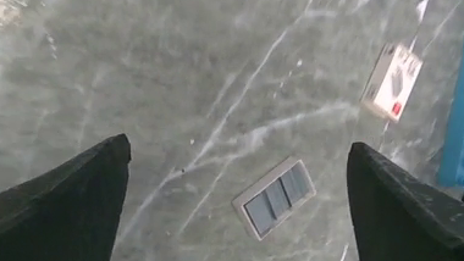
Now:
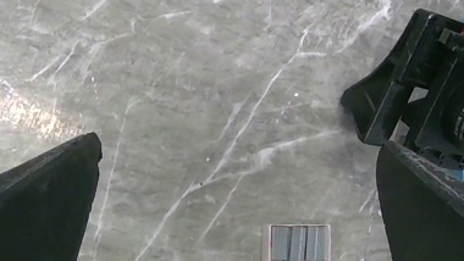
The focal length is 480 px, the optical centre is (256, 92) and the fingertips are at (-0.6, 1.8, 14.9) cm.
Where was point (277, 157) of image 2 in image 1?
[271, 138]
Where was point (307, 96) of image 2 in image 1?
[310, 65]
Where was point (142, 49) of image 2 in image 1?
[117, 0]
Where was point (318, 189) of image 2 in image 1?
[311, 172]
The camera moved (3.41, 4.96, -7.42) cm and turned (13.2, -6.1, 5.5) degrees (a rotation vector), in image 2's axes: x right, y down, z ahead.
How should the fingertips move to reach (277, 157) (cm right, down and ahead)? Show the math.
Match in image 1: (271, 138)
Lens distortion: small
Corrected for the turn = (271, 138) rotated by (-13.2, 6.1, -5.5) degrees = (335, 251)
Shift in y = 251 - 157 = 94 px
Pixels from centre = 251 - 92 = 159 px
Depth = (focal length * move down - pixels from centre * move ahead) / shift = (480 * 4.96 - 159 * (-7.42)) / 94 = (2380.8 - (-1179.78)) / 94 = 3560.58 / 94 = 37.9 cm
Right of the camera = (x - centre x) * depth / focal length = (277 - 256) * 37.9 / 480 = 1.7 cm
Down from the camera = (y - centre y) * depth / focal length = (157 - 92) * 37.9 / 480 = 5.1 cm
Offset = (right, down, depth) - fingertips = (1.7, 5.1, 37.9) - (-0.6, 1.8, 14.9) = (2.3, 3.3, 23.0) cm
Would closing now pinch that exact spot? no
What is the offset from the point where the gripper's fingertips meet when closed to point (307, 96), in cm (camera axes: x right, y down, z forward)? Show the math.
Match in image 1: (310, 65)
Lens distortion: small
Corrected for the turn = (310, 65) rotated by (-13.2, 6.1, -5.5) degrees = (366, 169)
Shift in y = 169 - 96 = 73 px
Pixels from centre = 169 - 92 = 77 px
Depth = (focal length * move down - pixels from centre * move ahead) / shift = (480 * 4.96 - 77 * (-7.42)) / 73 = (2380.8 - (-571.34)) / 73 = 2952.14 / 73 = 40.4 cm
Right of the camera = (x - centre x) * depth / focal length = (307 - 256) * 40.4 / 480 = 4.3 cm
Down from the camera = (y - centre y) * depth / focal length = (96 - 92) * 40.4 / 480 = 0.3 cm
Offset = (right, down, depth) - fingertips = (4.3, 0.3, 40.4) - (-0.6, 1.8, 14.9) = (4.9, -1.5, 25.5) cm
Would closing now pinch that exact spot? no
